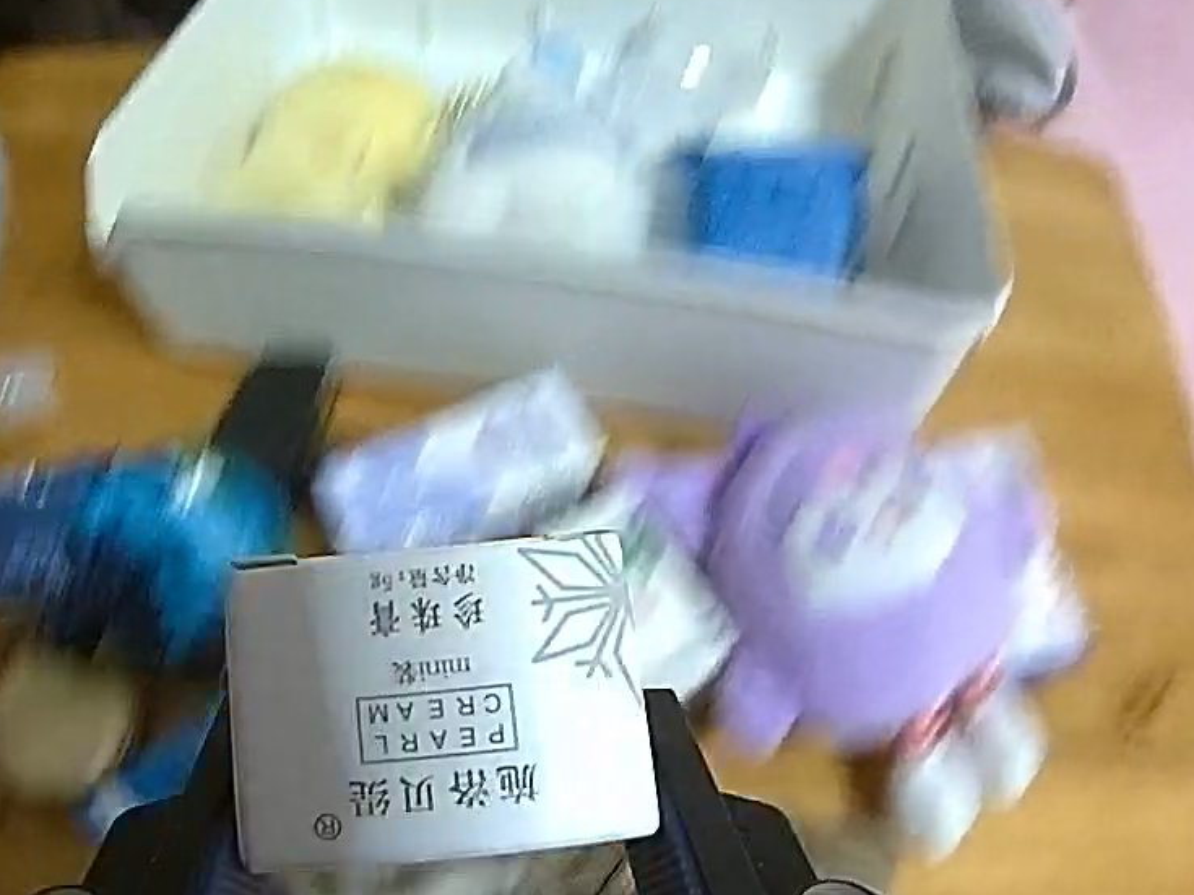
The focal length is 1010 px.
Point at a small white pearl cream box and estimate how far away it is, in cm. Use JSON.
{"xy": [442, 712], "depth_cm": 8.9}
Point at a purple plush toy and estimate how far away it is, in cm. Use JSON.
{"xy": [865, 598], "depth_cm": 24.7}
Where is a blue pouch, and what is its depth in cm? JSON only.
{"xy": [150, 530], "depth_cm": 29.7}
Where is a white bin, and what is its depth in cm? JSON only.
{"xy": [572, 302], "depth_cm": 30.4}
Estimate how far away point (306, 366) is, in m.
0.354
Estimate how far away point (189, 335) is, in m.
0.373
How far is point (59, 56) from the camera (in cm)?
52.9
